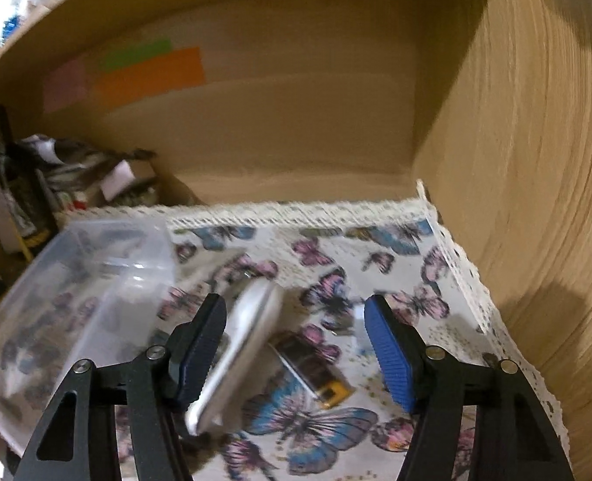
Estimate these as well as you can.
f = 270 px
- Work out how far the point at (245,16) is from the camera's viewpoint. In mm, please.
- Roughly 273 mm.
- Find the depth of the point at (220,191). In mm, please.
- Approximately 436 mm.
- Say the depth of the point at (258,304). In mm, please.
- About 211 mm from the camera.
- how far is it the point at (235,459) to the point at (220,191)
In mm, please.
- Close to 389 mm.
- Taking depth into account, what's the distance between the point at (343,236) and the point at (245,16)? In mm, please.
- Close to 337 mm.
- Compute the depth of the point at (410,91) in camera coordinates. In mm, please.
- Looks like 328 mm.
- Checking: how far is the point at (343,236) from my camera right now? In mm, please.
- Roughly 339 mm.
